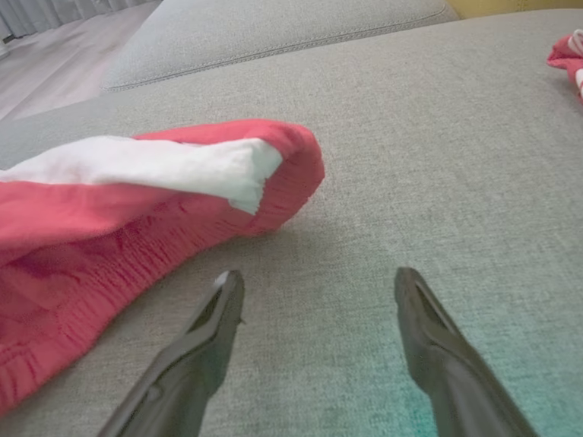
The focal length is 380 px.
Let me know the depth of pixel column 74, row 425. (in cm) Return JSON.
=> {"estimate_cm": 12.3}
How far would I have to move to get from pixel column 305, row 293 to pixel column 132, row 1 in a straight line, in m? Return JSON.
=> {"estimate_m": 3.819}
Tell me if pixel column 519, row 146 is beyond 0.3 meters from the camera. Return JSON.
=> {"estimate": false}
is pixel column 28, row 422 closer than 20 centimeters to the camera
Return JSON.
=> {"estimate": true}
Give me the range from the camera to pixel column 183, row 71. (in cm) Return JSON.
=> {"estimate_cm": 55.4}
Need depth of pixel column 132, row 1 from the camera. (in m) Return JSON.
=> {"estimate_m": 3.251}
